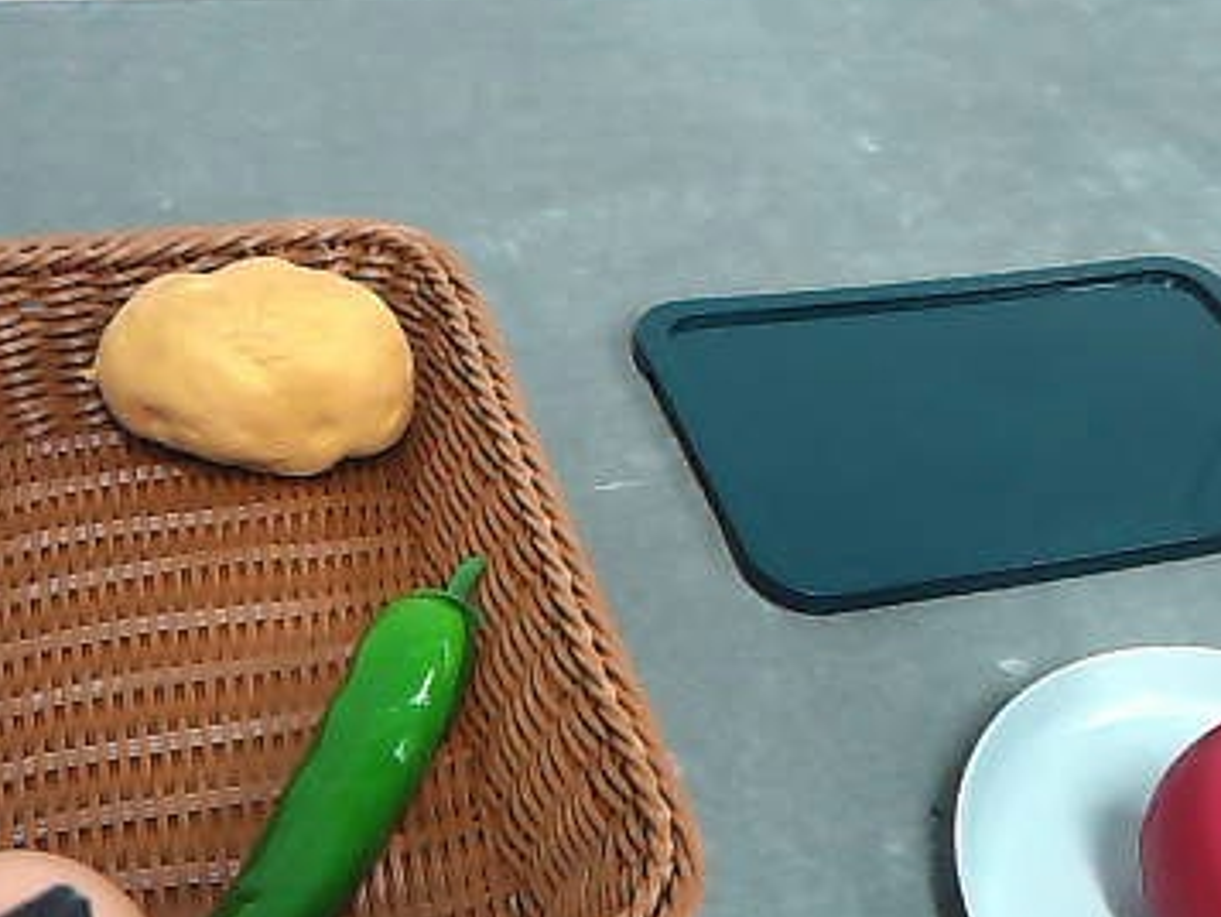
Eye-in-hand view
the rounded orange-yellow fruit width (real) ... 6.4 cm
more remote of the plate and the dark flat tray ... The dark flat tray
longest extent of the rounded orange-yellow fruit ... 9.2 cm
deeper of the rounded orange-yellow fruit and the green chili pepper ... The rounded orange-yellow fruit
